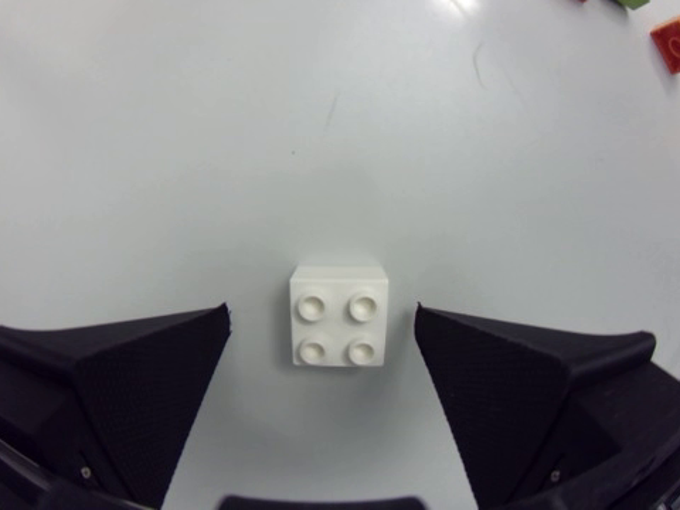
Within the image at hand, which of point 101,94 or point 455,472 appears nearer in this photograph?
point 101,94

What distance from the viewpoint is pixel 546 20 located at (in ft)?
0.313

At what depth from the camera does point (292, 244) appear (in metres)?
0.117

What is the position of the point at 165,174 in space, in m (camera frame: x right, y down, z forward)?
(-0.070, -0.031, 0.112)

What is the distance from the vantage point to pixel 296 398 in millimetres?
132

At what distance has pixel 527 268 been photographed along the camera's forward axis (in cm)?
11.9

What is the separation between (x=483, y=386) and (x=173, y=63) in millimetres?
157

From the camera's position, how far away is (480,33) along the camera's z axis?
0.325 ft

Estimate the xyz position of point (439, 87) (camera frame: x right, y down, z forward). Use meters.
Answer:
(0.039, -0.062, 0.105)

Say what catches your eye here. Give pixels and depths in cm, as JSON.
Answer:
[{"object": "white brick", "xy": [337, 315], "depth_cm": 10.4}]

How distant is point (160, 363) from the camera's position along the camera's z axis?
68mm

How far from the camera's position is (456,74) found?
103 millimetres

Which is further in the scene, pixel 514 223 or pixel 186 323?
pixel 514 223

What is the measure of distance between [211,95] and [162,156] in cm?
3.2

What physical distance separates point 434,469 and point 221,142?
19.0cm

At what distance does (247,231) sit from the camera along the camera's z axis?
0.383 ft

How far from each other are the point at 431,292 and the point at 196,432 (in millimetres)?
137
